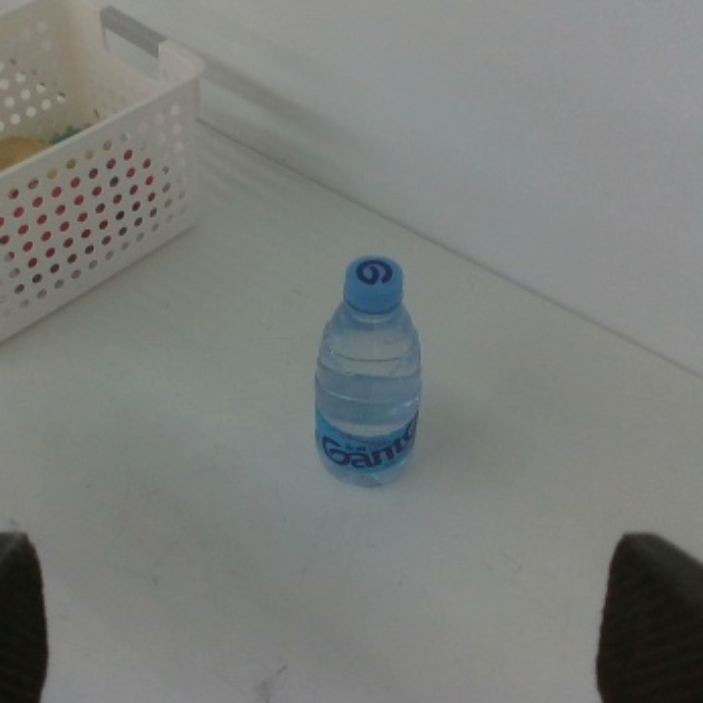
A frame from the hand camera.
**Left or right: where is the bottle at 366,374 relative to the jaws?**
right

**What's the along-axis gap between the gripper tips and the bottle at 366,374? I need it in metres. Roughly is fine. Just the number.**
0.38

